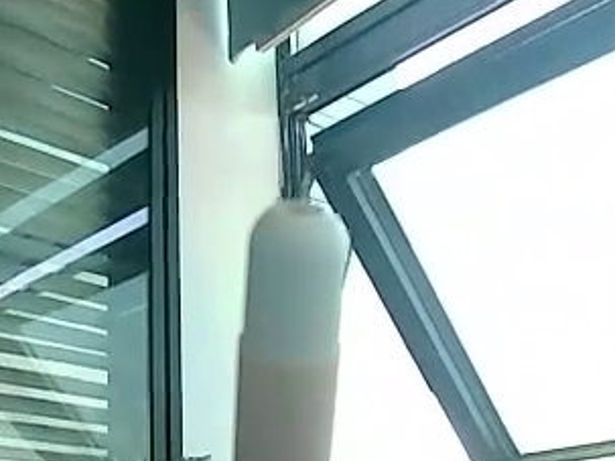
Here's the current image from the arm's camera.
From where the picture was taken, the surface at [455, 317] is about 1033 millimetres away.
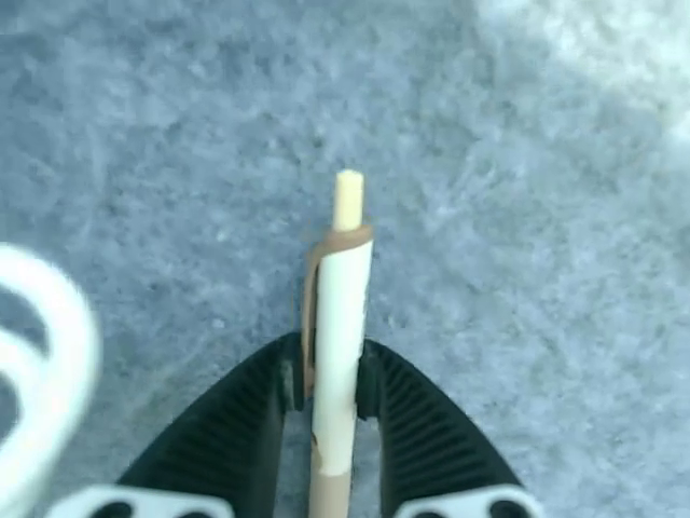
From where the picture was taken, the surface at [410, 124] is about 97 millimetres away.
